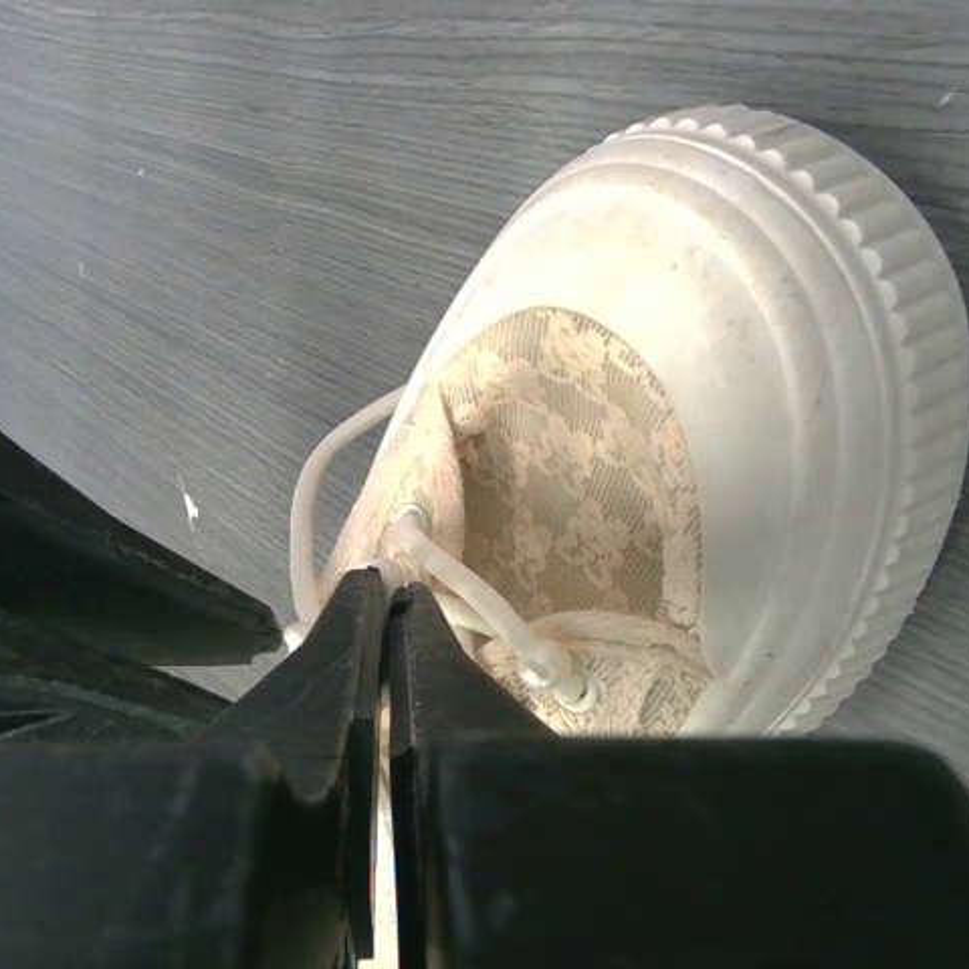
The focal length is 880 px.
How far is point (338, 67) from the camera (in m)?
0.239
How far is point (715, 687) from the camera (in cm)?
14.0
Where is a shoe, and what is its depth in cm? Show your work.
Location: (663, 485)
Edge pixels: (432, 341), (949, 520)
Apparent span = sqrt((949 - 432)^2 + (520 - 341)^2) = 547 px
Actual span: about 9.0 cm
Distance = focal length * actual span / apparent span = 880 * 9.0 / 547 = 14.5 cm
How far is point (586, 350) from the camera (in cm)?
13.8
